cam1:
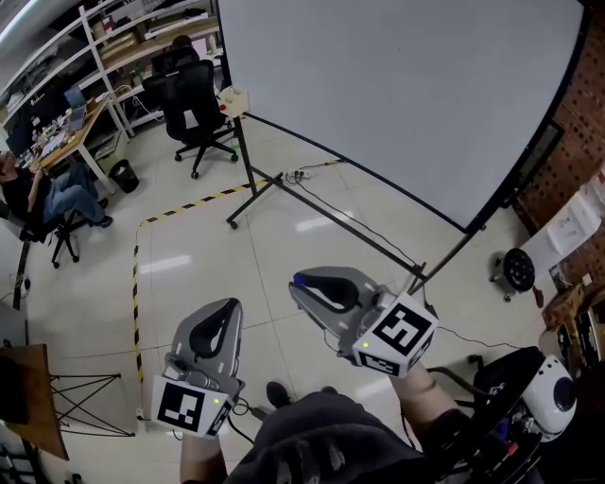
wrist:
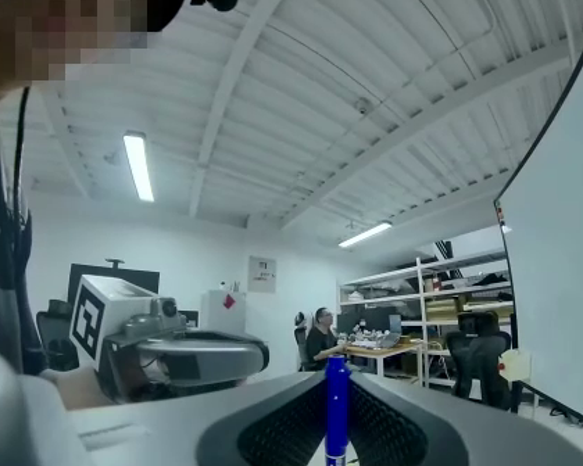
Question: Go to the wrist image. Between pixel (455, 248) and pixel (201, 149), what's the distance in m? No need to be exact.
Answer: 5.5 m

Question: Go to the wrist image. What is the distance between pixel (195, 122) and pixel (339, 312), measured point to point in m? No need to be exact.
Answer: 3.6 m

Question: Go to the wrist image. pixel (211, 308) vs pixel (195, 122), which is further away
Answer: pixel (211, 308)

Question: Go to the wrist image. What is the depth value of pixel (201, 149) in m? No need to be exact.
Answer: 2.0 m

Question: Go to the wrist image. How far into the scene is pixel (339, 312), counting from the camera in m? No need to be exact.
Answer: 3.7 m

